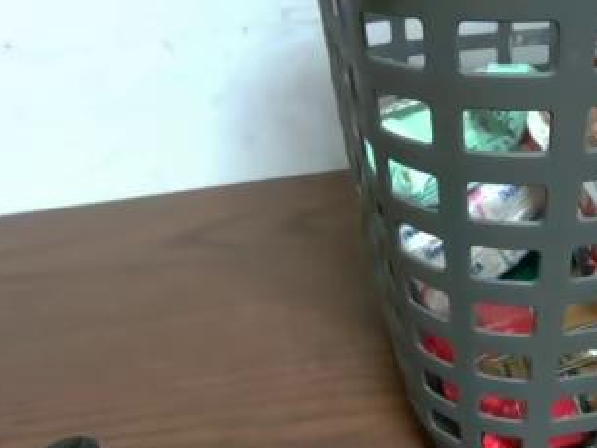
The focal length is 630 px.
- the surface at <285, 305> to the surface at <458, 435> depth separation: 17.3 cm
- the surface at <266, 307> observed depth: 44.1 cm
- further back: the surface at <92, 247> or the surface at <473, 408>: The surface at <92, 247>
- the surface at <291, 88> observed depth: 59.3 cm
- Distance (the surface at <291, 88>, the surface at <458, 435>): 39.9 cm
